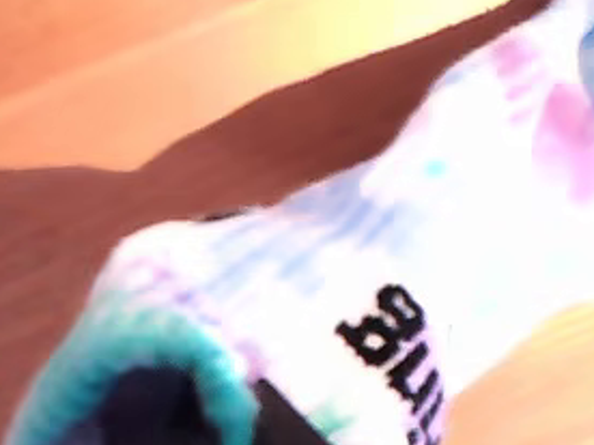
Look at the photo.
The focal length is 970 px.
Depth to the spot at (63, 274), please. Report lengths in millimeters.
That's 238 millimeters.
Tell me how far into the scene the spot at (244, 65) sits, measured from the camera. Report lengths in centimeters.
Around 23.6 centimeters.
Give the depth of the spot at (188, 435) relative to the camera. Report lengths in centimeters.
Depth: 11.1 centimeters.
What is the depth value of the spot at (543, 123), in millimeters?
Somewhere near 239 millimeters.
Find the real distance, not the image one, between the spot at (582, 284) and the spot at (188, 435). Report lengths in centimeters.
It comes to 16.3 centimeters.
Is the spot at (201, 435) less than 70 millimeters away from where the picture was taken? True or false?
false
